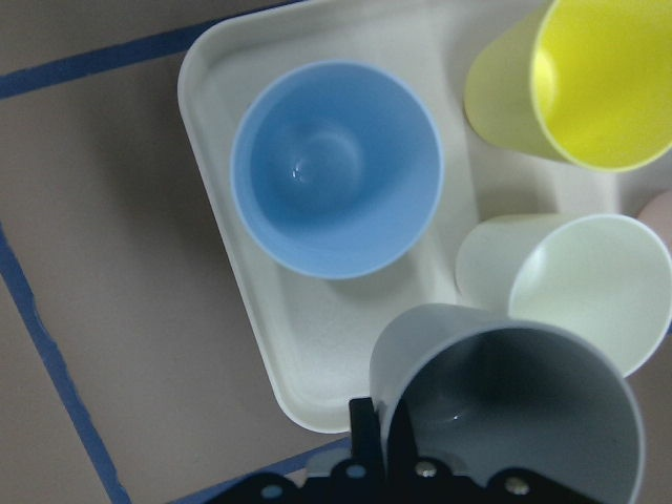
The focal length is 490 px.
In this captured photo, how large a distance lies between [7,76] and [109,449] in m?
0.192

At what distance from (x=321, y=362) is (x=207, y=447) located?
0.261 feet

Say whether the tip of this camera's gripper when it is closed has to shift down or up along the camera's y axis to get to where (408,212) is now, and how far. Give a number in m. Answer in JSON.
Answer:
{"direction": "up", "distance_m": 0.074}

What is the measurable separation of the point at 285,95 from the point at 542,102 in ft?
0.453

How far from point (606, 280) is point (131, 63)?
244mm

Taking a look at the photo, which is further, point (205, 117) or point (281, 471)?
point (281, 471)

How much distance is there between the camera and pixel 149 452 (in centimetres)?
26.5

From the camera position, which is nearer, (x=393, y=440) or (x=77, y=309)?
(x=393, y=440)

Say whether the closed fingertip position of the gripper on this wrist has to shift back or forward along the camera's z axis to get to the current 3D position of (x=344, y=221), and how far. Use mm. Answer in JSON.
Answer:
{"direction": "forward", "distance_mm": 80}

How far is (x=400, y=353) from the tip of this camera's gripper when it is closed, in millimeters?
26

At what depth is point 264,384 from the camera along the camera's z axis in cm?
27.0

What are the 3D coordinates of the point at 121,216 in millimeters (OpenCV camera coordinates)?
(-107, -18, 238)

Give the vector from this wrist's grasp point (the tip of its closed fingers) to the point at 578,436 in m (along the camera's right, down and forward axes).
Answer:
(0.067, 0.003, 0.002)

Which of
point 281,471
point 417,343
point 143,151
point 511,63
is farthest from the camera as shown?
point 281,471

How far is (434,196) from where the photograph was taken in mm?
188

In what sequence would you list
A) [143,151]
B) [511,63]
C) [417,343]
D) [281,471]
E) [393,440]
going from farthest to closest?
1. [281,471]
2. [143,151]
3. [511,63]
4. [417,343]
5. [393,440]

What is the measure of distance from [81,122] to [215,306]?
0.357 feet

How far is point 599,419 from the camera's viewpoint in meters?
0.155

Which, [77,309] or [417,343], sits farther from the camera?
[77,309]

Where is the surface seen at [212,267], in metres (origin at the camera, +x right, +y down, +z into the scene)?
(-0.065, 0.007, 0.251)

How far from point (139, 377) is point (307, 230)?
0.120 metres

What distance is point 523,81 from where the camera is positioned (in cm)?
17.8

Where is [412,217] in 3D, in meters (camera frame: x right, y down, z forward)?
(0.029, -0.015, 0.195)

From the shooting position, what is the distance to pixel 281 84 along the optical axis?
0.201 metres

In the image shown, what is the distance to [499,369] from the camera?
0.208 m

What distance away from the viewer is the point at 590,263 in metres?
0.234

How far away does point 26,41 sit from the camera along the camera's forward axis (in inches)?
8.54
